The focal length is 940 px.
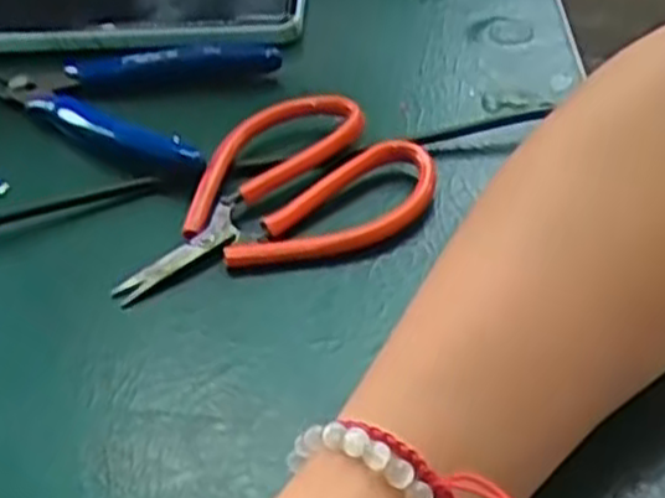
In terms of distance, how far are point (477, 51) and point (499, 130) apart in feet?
0.22

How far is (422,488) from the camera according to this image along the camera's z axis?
0.18m

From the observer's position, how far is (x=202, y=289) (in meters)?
0.31

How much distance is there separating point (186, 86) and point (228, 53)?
23 millimetres

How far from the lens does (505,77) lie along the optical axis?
379 millimetres

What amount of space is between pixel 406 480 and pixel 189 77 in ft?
0.84

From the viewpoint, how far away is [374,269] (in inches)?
12.10

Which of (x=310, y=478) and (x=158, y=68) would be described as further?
(x=158, y=68)

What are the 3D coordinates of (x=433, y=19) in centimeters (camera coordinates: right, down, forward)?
(4.5, -10.3, 42.1)

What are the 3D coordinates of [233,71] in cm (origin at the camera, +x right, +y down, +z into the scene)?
(-4.2, -7.6, 39.9)

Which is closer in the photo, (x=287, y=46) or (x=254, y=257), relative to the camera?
(x=254, y=257)

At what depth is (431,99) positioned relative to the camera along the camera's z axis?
1.259 feet

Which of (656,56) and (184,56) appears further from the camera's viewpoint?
(184,56)

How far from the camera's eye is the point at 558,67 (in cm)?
38.6

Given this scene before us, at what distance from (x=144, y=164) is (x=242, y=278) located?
0.07m

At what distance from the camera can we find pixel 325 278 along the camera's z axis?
306mm

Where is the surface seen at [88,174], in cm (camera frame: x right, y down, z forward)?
(-9.5, -2.9, 36.7)

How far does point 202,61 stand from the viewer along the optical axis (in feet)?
1.30

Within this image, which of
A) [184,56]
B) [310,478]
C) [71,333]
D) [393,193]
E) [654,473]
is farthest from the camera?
[184,56]

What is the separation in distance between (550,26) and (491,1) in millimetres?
28

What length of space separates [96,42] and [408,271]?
7.81 inches

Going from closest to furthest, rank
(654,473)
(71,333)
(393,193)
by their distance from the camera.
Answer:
1. (654,473)
2. (71,333)
3. (393,193)

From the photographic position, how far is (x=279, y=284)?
305 mm
